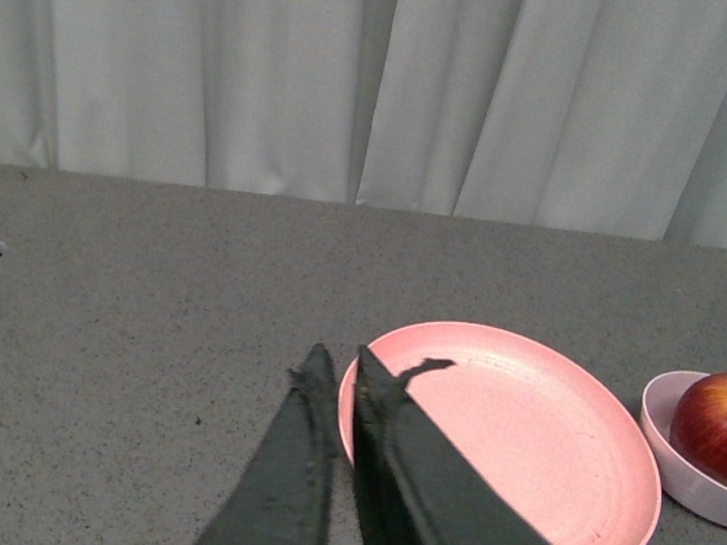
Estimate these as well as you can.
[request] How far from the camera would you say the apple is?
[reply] 0.403 m
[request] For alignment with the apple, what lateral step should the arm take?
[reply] Right by 0.291 m
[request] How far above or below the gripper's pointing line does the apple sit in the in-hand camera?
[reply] Down by 0.231 m
